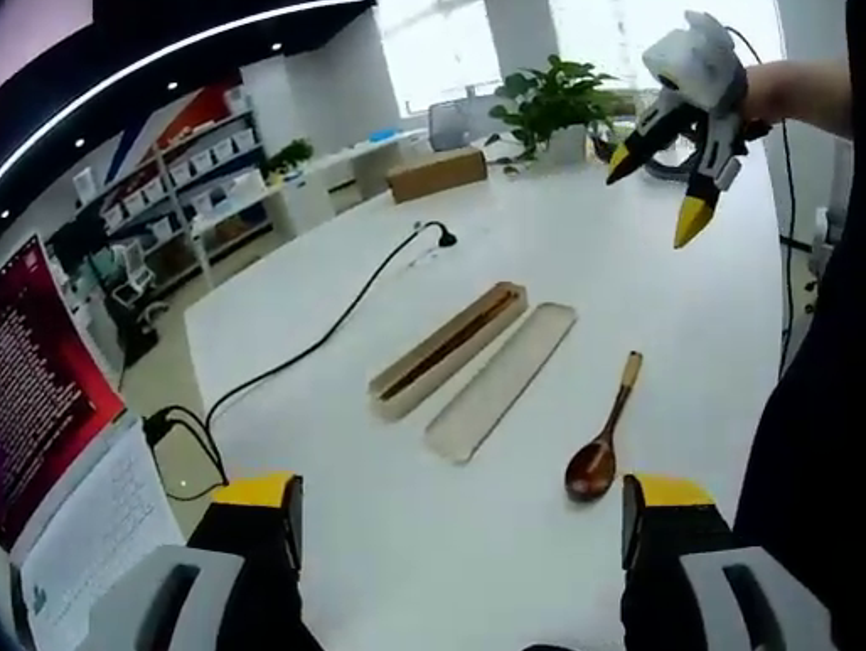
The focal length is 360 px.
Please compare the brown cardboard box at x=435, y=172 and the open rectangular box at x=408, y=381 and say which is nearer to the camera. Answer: the open rectangular box
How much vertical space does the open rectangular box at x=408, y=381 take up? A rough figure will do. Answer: 1 inch
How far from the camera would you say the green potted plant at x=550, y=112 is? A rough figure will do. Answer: 38 inches
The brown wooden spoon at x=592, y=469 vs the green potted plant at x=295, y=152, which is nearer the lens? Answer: the brown wooden spoon
